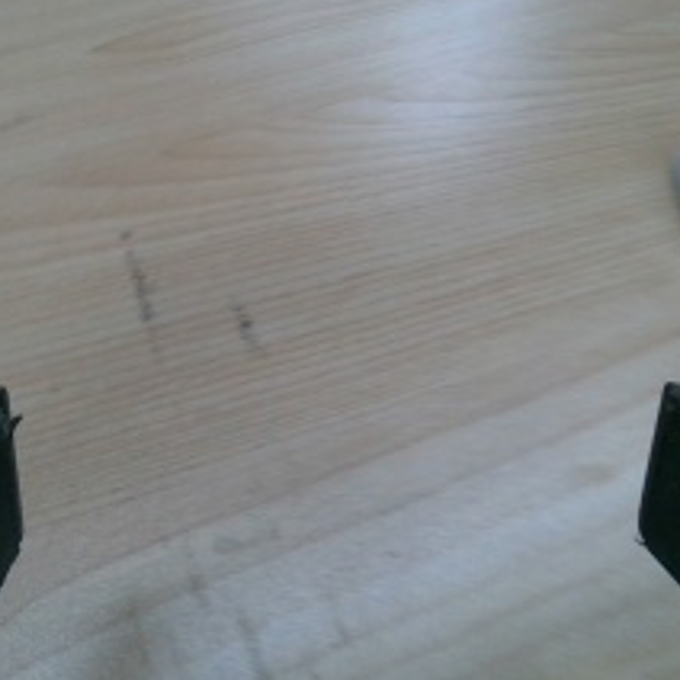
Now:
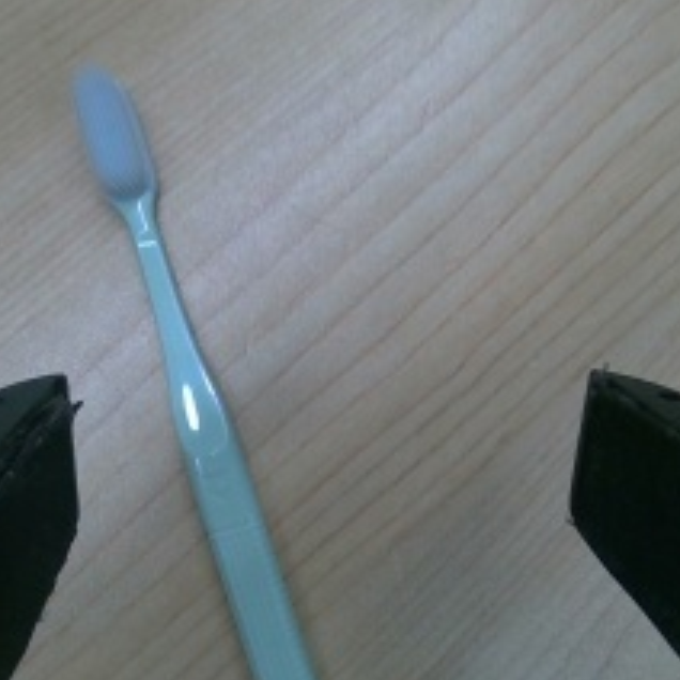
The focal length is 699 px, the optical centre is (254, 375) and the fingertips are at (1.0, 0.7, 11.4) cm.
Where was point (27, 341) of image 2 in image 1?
[598, 303]
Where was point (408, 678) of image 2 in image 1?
out of view
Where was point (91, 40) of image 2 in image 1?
out of view
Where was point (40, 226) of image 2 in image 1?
[621, 229]
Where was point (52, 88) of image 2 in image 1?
[646, 150]
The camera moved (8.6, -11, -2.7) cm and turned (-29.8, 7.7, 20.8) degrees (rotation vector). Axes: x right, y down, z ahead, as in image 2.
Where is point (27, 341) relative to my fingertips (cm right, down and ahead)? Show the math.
Same point in image 1: (598, 303)
Lens distortion: small
Corrected for the turn = (598, 303) rotated by (29.8, -7.7, -20.8) degrees = (431, -241)
Shift in y = -241 - 341 = -582 px
Pixels from centre = -241 - 375 = -616 px
Depth = (focal length * move down - pixels from centre * move ahead) / shift = (699 * (-11) - (-616) * (-2.7)) / (-582) = (-7689 - 1663.2) / (-582) = -9352.2 / (-582) = 16.1 cm
Right of the camera = (x - centre x) * depth / focal length = (27 - 254) * 16.1 / 699 = -5.2 cm
Down from the camera = (y - centre y) * depth / focal length = (341 - 375) * 16.1 / 699 = -0.8 cm
Offset = (right, down, depth) - fingertips = (-5.2, -0.8, 16.1) - (1.0, 0.7, 11.4) = (-6.2, -1.5, 4.7) cm
Between the fingers? no
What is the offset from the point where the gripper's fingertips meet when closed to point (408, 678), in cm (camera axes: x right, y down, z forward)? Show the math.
Same point in image 1: out of view, so can't triangulate
Estimated depth ≈ 15.6 cm
Right of the camera = (x - centre x) * depth / focal length = (408 - 254) * 15.6 / 699 = 3.4 cm
Down from the camera = (y - centre y) * depth / focal length = (678 - 375) * 15.6 / 699 = 6.8 cm
Offset = (right, down, depth) - fingertips = (3.4, 6.8, 15.6) - (1.0, 0.7, 11.4) = (2.4, 6.1, 4.2) cm
Between the fingers? no
